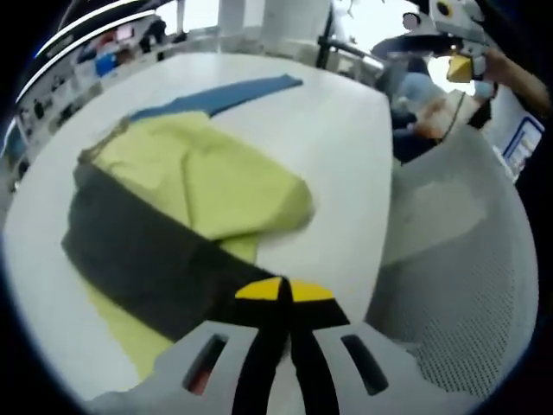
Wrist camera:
Tell me the distance between the dark grey sleeve near (147, 259) and the spot at pixel (258, 207).
~12.1 cm
I need to know which is nearer the camera, the spot at pixel (416, 187) or the dark grey sleeve near (147, 259).
the dark grey sleeve near (147, 259)
between the spot at pixel (177, 190) and the spot at pixel (149, 286) which is further from camera
the spot at pixel (177, 190)
Depth-wise, the spot at pixel (244, 296) or the spot at pixel (274, 54): which comes first?
the spot at pixel (244, 296)
